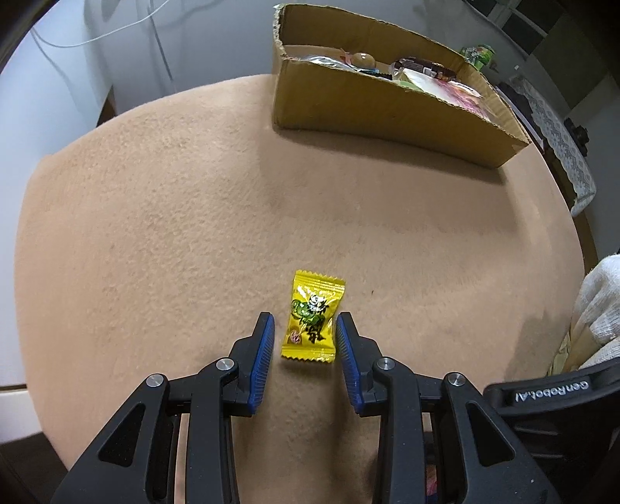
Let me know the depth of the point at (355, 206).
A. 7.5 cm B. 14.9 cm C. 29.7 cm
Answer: B
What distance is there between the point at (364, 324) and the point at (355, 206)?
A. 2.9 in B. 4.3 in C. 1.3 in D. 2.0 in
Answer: A
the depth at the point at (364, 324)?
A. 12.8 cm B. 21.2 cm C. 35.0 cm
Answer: A
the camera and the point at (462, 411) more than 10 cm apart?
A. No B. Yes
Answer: A
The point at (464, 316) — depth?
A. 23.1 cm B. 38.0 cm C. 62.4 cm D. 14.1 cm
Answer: D
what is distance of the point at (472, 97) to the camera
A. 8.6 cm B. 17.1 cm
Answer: B
